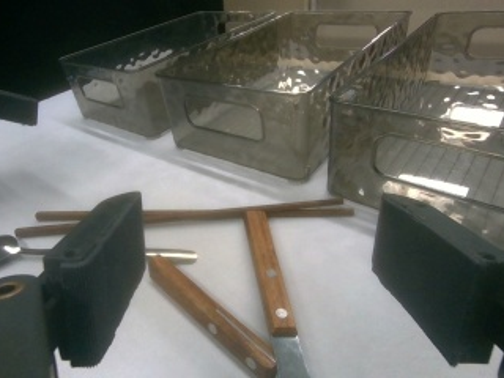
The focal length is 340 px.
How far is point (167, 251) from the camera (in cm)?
23.7
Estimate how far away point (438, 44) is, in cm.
37.8
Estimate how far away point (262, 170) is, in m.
0.295
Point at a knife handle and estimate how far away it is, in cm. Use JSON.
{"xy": [249, 350], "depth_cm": 15.9}
